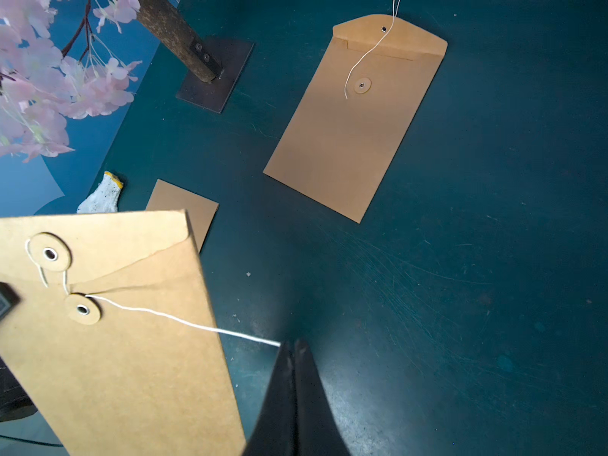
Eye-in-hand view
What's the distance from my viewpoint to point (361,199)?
13.6 in.
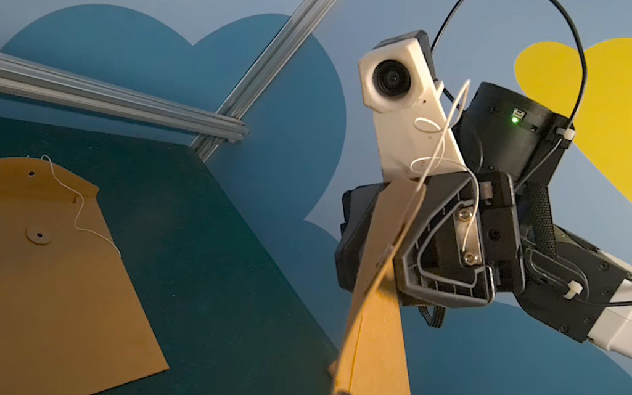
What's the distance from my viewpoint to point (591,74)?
23.6 in.
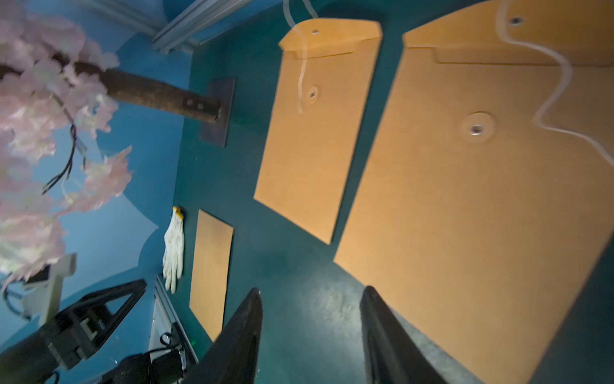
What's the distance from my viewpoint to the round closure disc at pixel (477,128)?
7.0 in.
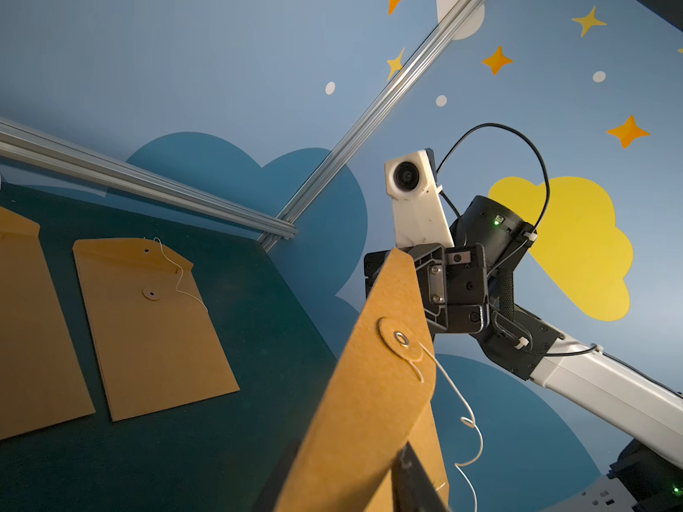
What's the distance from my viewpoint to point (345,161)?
30.8 in.
